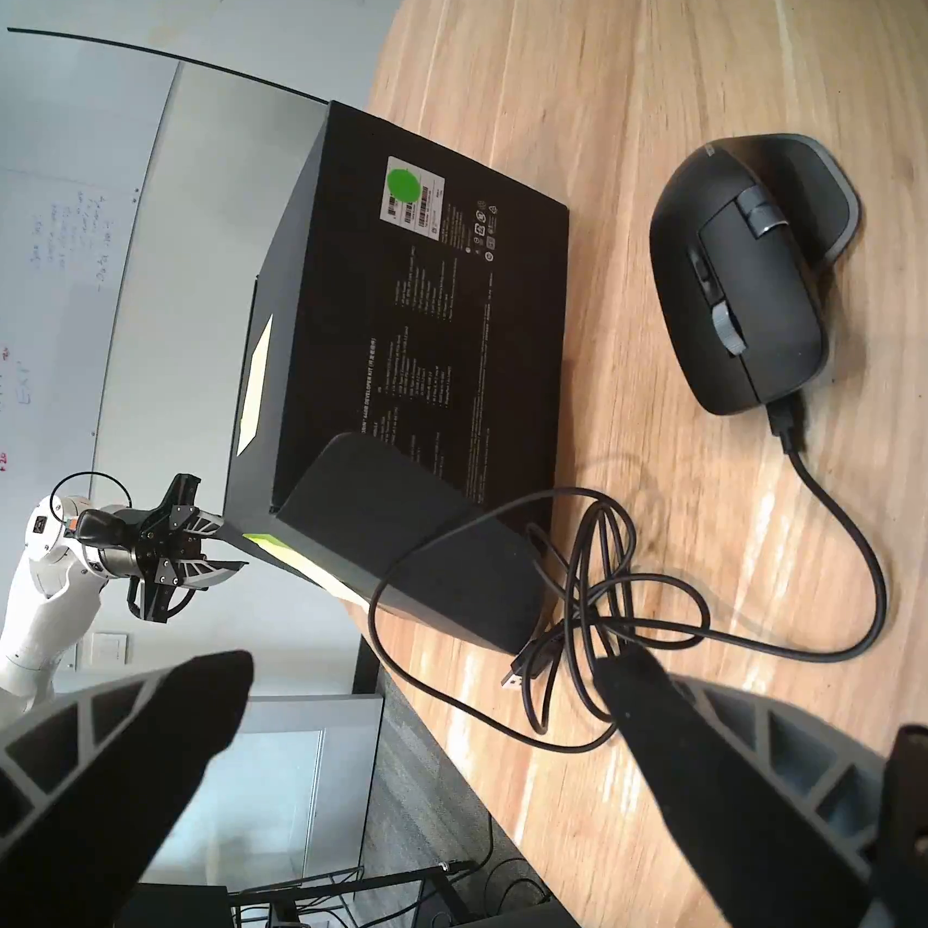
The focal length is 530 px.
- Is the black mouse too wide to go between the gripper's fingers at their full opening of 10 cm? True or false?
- False.
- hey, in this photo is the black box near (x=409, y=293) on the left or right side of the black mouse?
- Left.
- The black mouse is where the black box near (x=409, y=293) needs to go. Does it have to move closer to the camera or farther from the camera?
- Closer.
